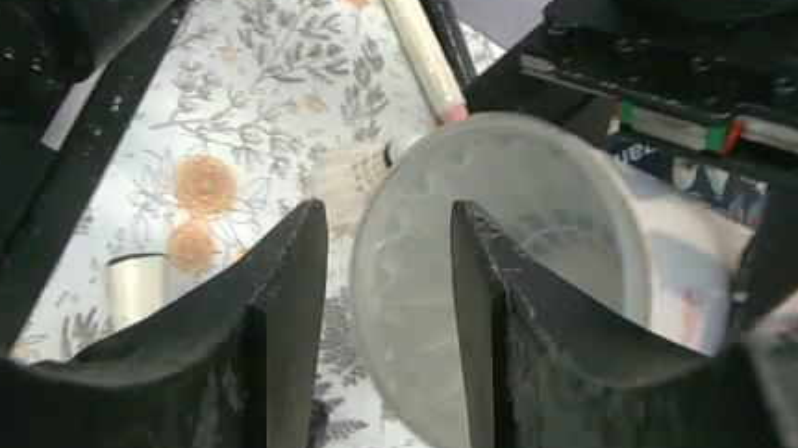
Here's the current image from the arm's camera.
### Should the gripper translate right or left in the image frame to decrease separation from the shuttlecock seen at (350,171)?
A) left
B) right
A

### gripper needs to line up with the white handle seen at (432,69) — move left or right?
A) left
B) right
B

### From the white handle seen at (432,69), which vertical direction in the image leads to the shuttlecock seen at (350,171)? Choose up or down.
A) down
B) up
A

